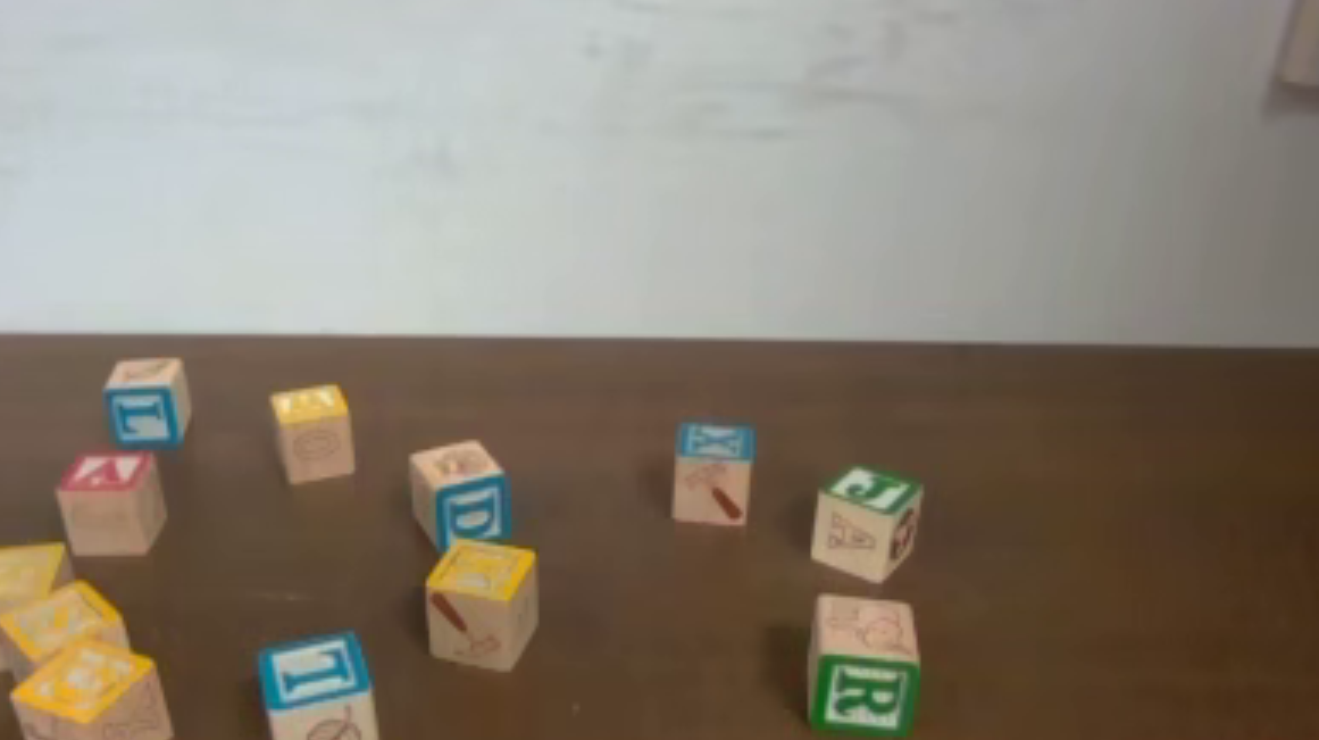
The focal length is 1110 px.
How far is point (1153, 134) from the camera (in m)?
0.565
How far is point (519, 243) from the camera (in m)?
0.604
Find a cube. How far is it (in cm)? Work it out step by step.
Position in the image: (478, 591)
Opposite edges: (482, 543), (482, 666)
Size in the image = 666 - 543 = 123 px
Real size ~ 4.1 cm
Depth = focal length * real size / size in the image = 1110 * 4.1 / 123 = 37.0 cm
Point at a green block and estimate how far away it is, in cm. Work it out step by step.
Position in the image: (863, 687)
Opposite edges: (815, 690), (916, 701)
Size in the image = sqrt((916 - 815)**2 + (701 - 690)**2) = 102 px
Real size ~ 3.1 cm
Depth = focal length * real size / size in the image = 1110 * 3.1 / 102 = 33.7 cm
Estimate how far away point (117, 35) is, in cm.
55.6
